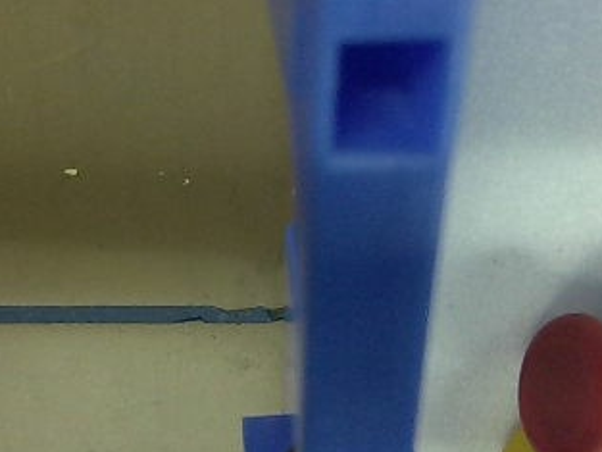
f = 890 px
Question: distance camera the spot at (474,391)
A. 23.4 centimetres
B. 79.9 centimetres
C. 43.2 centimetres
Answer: A. 23.4 centimetres

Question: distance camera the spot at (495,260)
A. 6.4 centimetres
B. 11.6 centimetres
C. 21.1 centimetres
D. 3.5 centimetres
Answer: C. 21.1 centimetres

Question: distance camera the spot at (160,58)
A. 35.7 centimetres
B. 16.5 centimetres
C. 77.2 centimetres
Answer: A. 35.7 centimetres

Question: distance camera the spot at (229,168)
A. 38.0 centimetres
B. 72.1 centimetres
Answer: A. 38.0 centimetres

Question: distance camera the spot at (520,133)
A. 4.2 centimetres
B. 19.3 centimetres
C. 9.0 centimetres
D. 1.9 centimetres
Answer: B. 19.3 centimetres

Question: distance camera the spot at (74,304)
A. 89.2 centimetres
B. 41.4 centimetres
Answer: B. 41.4 centimetres

